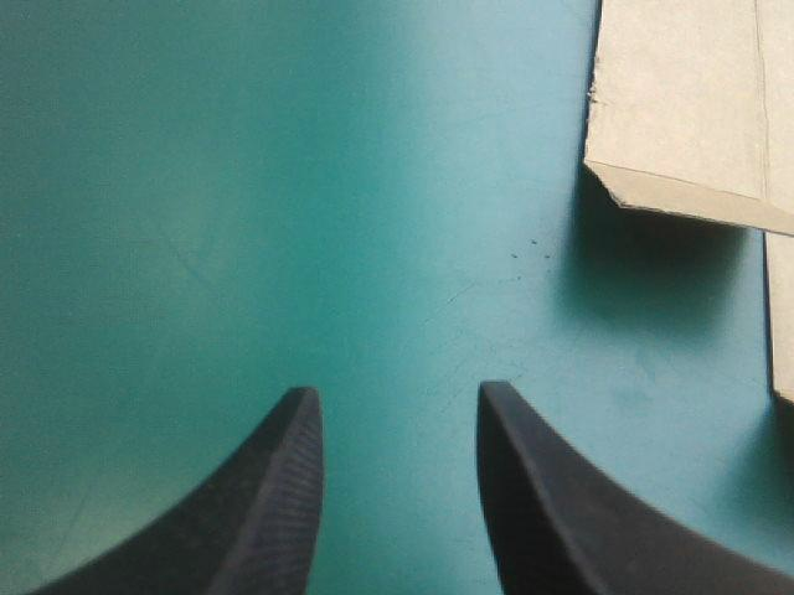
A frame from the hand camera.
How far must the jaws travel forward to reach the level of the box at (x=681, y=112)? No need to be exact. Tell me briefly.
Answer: Roughly 10 in.
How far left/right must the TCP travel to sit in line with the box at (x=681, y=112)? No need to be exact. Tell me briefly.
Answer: Should be 6 in right.
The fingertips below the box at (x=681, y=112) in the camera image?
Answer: Yes.
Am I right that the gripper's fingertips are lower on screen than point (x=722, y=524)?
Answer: No.
